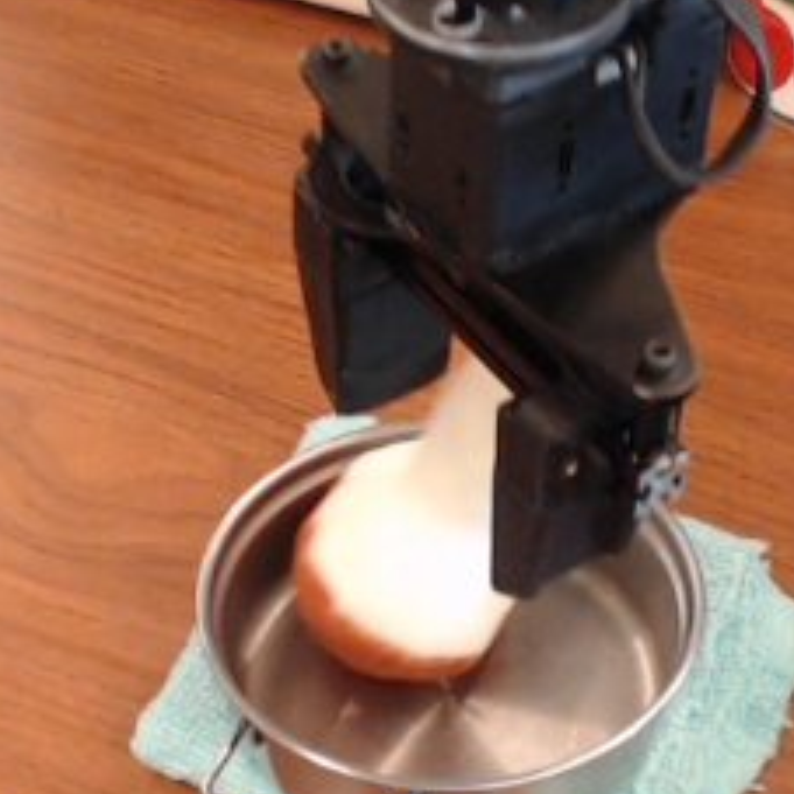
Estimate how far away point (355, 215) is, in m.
0.372
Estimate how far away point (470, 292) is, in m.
0.360
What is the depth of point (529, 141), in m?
0.324
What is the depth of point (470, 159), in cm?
32.5
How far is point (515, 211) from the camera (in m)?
0.332
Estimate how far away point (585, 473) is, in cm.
34.3
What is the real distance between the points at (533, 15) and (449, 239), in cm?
4.7
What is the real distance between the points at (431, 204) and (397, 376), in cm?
7.0
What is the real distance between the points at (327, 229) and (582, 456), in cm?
6.8
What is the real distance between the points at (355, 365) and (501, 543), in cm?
5.4
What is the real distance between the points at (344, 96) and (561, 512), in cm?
8.3
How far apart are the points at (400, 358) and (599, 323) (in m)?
0.083
